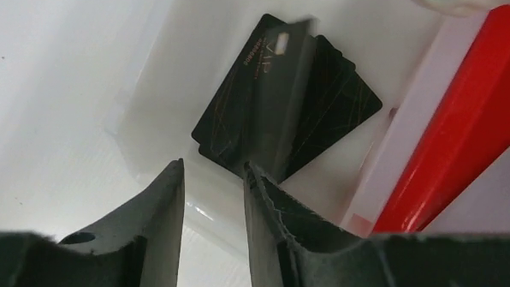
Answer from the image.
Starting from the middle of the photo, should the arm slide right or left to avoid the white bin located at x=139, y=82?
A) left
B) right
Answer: B) right
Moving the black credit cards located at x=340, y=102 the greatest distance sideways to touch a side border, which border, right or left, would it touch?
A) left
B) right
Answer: A) left
